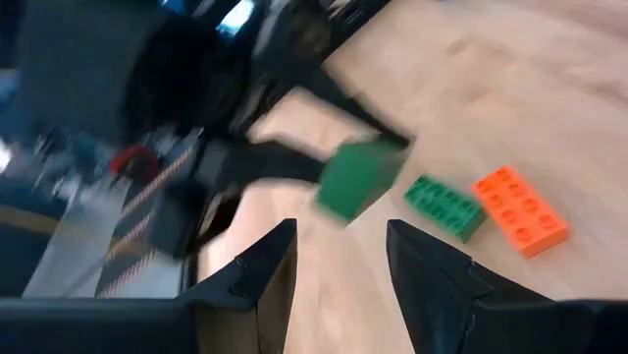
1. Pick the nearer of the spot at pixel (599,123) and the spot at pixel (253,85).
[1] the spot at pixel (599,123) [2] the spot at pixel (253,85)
[2] the spot at pixel (253,85)
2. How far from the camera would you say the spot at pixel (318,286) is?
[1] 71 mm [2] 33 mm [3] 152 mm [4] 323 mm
[4] 323 mm
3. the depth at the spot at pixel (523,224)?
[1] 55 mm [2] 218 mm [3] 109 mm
[2] 218 mm
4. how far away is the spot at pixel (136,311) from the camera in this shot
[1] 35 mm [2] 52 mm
[1] 35 mm
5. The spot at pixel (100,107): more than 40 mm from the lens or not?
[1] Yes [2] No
[1] Yes
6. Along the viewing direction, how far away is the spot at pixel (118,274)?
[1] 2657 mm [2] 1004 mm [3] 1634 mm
[1] 2657 mm
